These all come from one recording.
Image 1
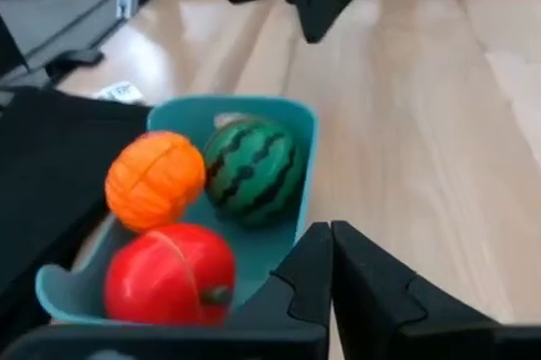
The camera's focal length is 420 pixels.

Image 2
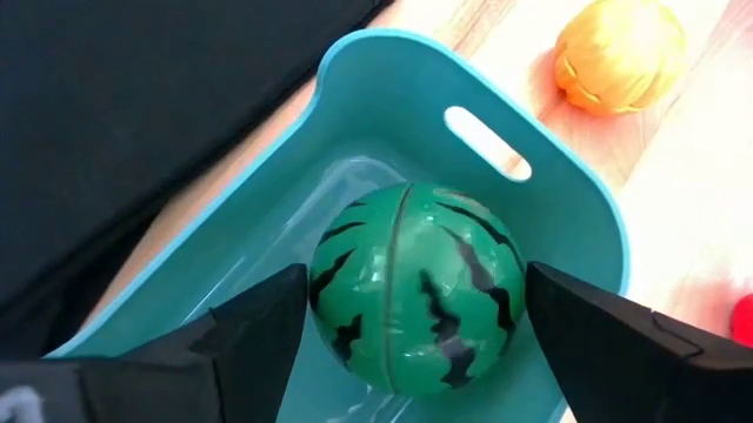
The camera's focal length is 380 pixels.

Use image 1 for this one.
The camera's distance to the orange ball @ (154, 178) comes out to 19.6cm.
